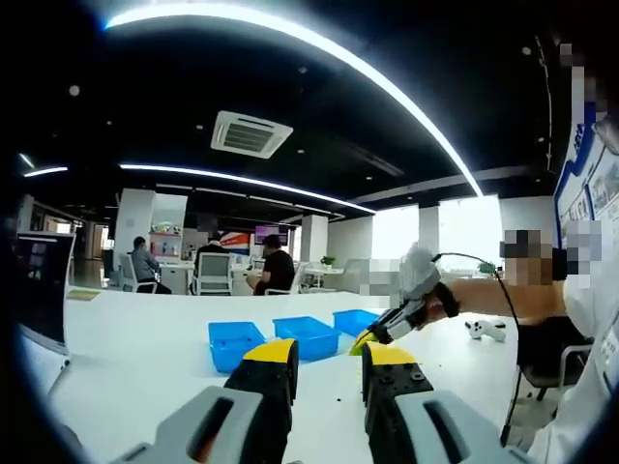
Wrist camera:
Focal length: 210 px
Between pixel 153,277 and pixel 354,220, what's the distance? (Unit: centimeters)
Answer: Just about 521.0 cm.
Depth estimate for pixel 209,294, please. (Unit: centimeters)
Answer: Roughly 226.8 cm from the viewpoint.
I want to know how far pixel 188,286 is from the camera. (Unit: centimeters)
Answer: 252.7 cm.
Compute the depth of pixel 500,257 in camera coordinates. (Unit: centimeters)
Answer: 315.2 cm from the camera.
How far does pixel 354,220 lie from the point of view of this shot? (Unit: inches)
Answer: It's roughly 233.9 in from the lens.
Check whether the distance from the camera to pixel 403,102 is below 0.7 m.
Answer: No
